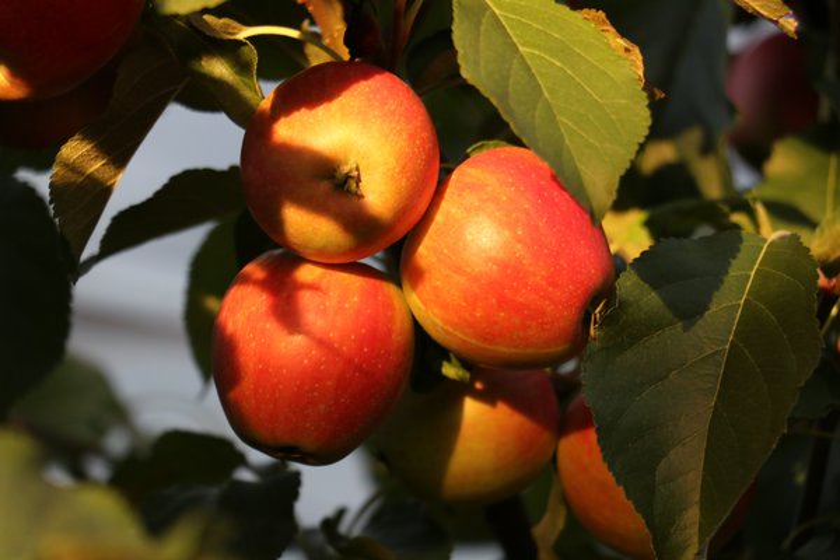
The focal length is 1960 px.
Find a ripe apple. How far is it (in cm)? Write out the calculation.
Location: (506, 262)
Edges: (489, 150), (520, 366)
Apparent span = sqrt((520 - 489)**2 + (366 - 150)**2) = 218 px
Physical span ~ 7.0 cm
Depth = focal length * physical span / apparent span = 1960 * 7.0 / 218 = 62.9 cm
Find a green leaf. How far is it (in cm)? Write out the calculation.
Location: (111, 142)
Edges: (60, 228), (164, 49)
Apparent span = sqrt((164 - 60)**2 + (228 - 49)**2) = 207 px
Physical span ~ 6.9 cm
Depth = focal length * physical span / apparent span = 1960 * 6.9 / 207 = 65.3 cm
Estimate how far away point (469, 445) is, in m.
0.716
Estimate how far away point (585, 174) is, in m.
0.581
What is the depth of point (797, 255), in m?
0.663
